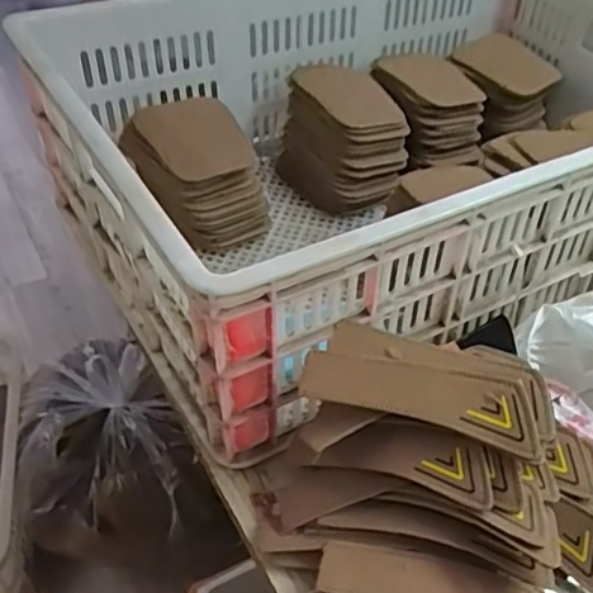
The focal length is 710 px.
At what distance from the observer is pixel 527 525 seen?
16.17 inches

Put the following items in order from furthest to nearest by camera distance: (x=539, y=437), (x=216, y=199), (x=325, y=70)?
(x=325, y=70) > (x=216, y=199) > (x=539, y=437)

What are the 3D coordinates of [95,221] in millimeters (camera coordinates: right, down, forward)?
(-185, -68, 686)

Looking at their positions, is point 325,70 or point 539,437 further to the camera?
point 325,70

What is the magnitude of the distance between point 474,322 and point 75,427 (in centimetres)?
60.6

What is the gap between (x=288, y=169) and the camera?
2.759 ft

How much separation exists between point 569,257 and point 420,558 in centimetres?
32.5

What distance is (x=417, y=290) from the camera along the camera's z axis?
52.2 cm

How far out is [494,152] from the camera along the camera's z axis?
0.743 meters

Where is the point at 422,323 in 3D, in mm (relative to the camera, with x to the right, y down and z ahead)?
(102, 22, 563)

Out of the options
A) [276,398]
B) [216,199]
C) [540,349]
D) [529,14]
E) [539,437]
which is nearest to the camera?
[539,437]

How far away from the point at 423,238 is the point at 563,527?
0.220 metres

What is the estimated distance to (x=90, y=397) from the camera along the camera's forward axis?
0.992 meters

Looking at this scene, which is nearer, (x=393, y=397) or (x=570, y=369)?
(x=393, y=397)

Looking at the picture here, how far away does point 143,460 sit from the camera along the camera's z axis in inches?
36.24

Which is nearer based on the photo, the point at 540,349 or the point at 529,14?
the point at 540,349

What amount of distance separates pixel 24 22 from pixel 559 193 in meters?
0.505

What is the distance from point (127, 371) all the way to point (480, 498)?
70.4 centimetres

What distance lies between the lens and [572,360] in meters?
0.587

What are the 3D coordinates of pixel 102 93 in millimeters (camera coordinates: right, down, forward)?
(-196, -205, 767)

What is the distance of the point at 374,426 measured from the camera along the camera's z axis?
0.458 metres

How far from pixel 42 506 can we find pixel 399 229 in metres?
0.677

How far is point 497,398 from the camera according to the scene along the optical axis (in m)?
0.435
